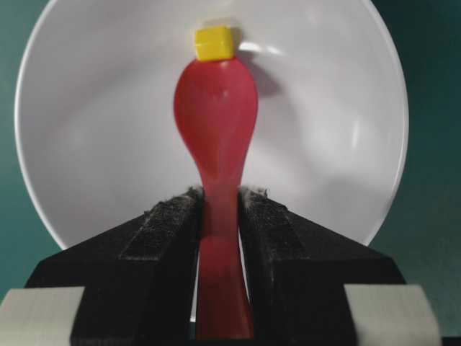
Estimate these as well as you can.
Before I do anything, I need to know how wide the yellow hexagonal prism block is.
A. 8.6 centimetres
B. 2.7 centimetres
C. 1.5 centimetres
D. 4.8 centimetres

C

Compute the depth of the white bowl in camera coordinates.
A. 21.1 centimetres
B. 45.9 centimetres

A

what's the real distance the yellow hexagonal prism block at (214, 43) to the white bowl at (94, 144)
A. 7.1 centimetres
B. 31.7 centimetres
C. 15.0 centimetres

A

